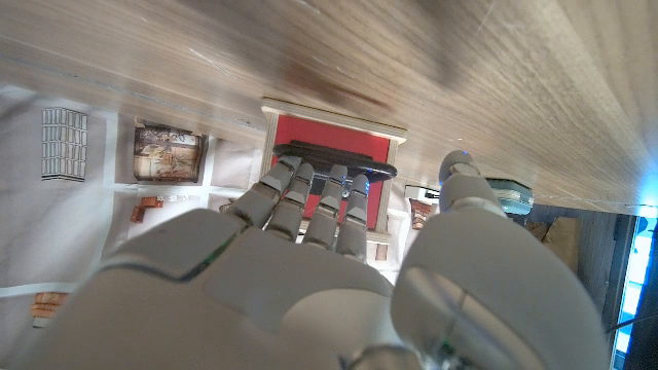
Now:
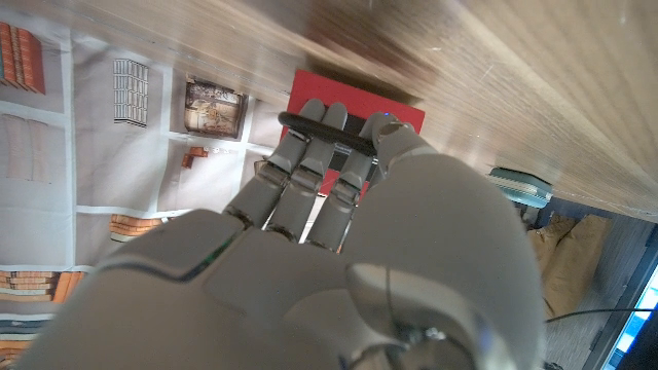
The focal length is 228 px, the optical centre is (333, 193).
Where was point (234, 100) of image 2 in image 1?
[193, 141]
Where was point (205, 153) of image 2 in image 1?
[159, 203]
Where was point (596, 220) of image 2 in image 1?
[566, 221]
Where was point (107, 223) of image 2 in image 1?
[29, 306]
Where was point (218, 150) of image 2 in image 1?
[175, 198]
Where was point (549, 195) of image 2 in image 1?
[531, 200]
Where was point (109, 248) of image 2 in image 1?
[30, 338]
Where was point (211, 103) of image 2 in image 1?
[165, 147]
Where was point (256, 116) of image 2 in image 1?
[218, 157]
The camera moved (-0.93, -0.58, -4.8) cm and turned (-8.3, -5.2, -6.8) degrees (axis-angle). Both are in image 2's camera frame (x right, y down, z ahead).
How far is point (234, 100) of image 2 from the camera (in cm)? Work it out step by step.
In image 1: (193, 141)
Lens distortion: small, but non-square pixels can throw off triangulation
Depth ≈ 61.6 cm
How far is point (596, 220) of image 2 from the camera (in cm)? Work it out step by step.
In image 1: (566, 221)
Lens distortion: small
Without the rotation = (566, 221) rotated by (8.3, 5.2, 6.8) degrees = (604, 220)
Disparity in x = 604 − 596 = 8 px, too small to triangulate
Depth ≈ 132.4 cm
